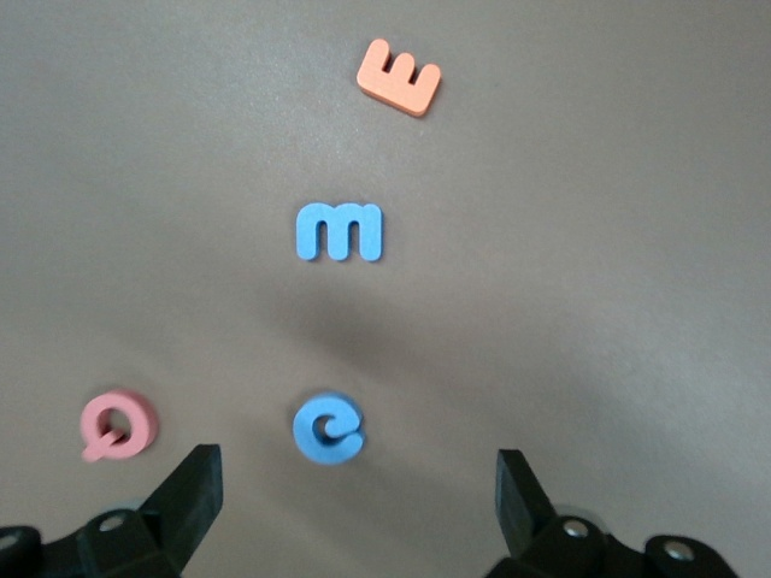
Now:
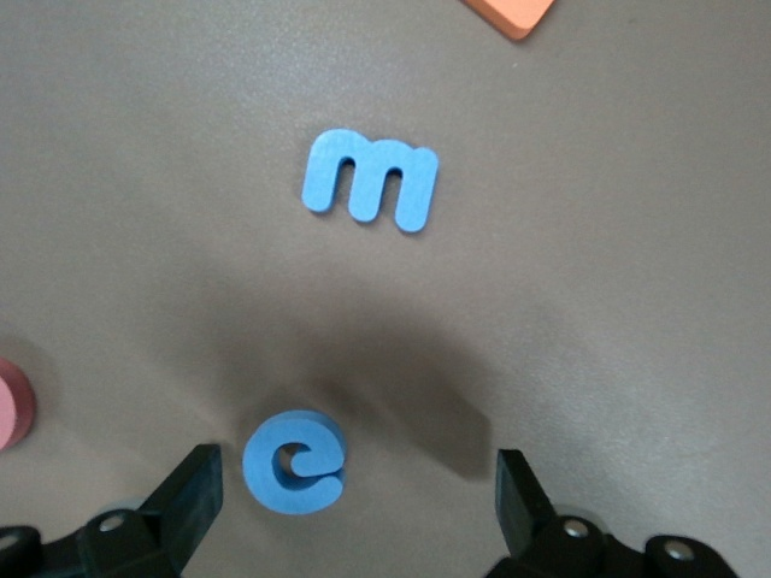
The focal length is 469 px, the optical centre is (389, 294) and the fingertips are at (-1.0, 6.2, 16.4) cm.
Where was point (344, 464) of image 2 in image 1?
[361, 424]
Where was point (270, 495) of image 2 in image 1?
[315, 453]
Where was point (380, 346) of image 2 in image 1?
[371, 340]
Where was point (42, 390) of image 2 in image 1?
[160, 406]
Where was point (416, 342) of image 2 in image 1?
[395, 334]
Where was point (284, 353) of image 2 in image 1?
[308, 355]
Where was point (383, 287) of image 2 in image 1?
[364, 300]
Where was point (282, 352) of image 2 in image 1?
[306, 355]
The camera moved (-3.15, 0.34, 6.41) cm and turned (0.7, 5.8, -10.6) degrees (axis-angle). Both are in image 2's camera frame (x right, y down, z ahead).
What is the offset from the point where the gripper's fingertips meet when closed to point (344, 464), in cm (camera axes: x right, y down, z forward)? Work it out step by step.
In image 1: (361, 424)
Lens distortion: small
With the camera's turn undone = (361, 424) rotated by (-0.7, -5.8, 10.6) degrees = (288, 420)
Shift in x = 288 - 344 = -56 px
Pixels from centre = 288 - 389 = -101 px
Depth = (focal length * move right - pixels from centre * move ahead) / shift = (469 * (-3.15) - (-101) * 6.41) / (-56) = (-1477.35 - (-647.41)) / (-56) = -829.94 / (-56) = 14.8 cm
Right of the camera = (x - centre x) * depth / focal length = (344 - 389) * 14.8 / 469 = -1.4 cm
Down from the camera = (y - centre y) * depth / focal length = (464 - 294) * 14.8 / 469 = 5.4 cm
Offset = (right, down, depth) - fingertips = (-1.4, 5.4, 14.8) - (-1.0, 6.2, 16.4) = (-0.4, -0.8, -1.6) cm
Between the fingers? yes
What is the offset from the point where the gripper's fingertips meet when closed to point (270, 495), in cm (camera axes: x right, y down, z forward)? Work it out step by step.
In image 1: (315, 453)
Lens distortion: small
With the camera's turn undone = (315, 453) rotated by (-0.7, -5.8, 10.6) degrees = (236, 442)
Shift in y = 442 - 495 = -53 px
Pixels from centre = 442 - 294 = 148 px
Depth = (focal length * move down - pixels from centre * move ahead) / shift = (469 * 0.34 - 148 * 6.41) / (-53) = (159.46 - 948.68) / (-53) = -789.22 / (-53) = 14.9 cm
Right of the camera = (x - centre x) * depth / focal length = (270 - 389) * 14.9 / 469 = -3.8 cm
Down from the camera = (y - centre y) * depth / focal length = (495 - 294) * 14.9 / 469 = 6.4 cm
Offset = (right, down, depth) - fingertips = (-3.8, 6.4, 14.9) - (-1.0, 6.2, 16.4) = (-2.8, 0.2, -1.5) cm
Between the fingers? maybe
